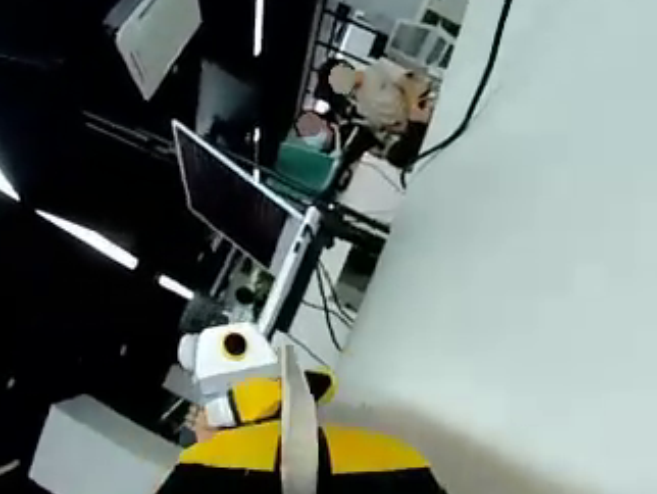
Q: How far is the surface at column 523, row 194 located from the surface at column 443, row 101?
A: 0.444 m.
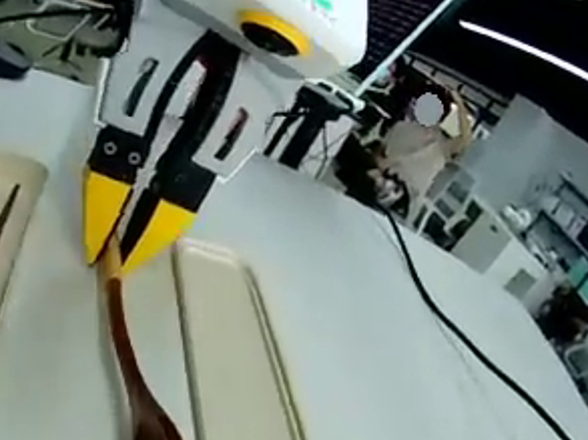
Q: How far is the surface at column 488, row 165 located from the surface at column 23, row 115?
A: 5.502 m.
